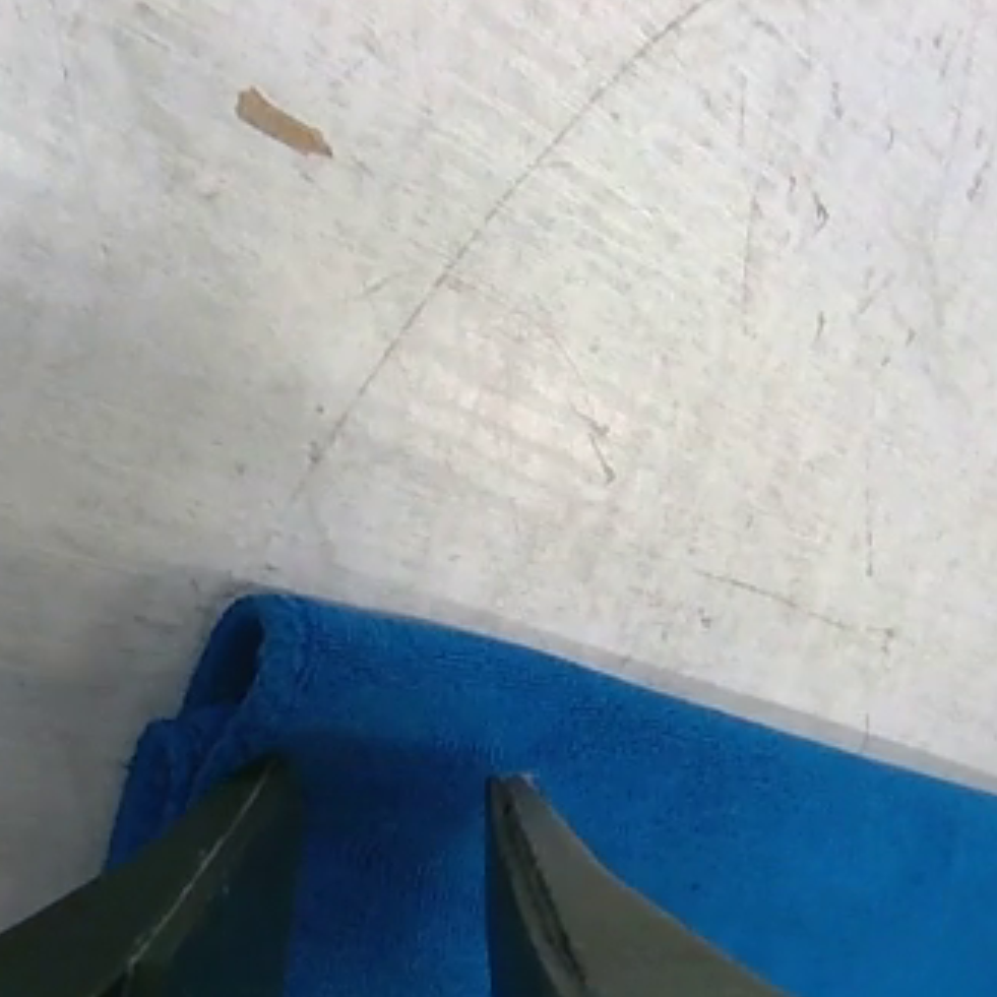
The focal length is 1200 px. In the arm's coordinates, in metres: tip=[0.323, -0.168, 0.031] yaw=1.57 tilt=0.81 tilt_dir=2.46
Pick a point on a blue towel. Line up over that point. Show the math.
Blue towel: pixel (873, 885)
Spot straight below the gripper: (342, 768)
Offset right in the picture ~ 0.116 m
Offset up in the picture ~ -0.049 m
Picture right, in the arm's axes = (cos(yaw), sin(yaw)) = (cos(1.57), sin(1.57)) = (0.001, 1.000)
Picture up, in the arm's axes = (-sin(yaw), cos(yaw)) = (-1.000, 0.001)
Move = offset right * picture right + offset up * picture up = 0.116 * (0.001, 1.000) + (-0.049) * (-1.000, 0.001) = (0.049, 0.116) m
Target = tip + move = (0.323, -0.168) + (0.049, 0.116) = (0.372, -0.052) m
Length of the move = sqrt(0.049**2 + 0.116**2) = 0.126 m
Lined up before moving (within 0.02 m)? 0.126 >= 0.02, so no
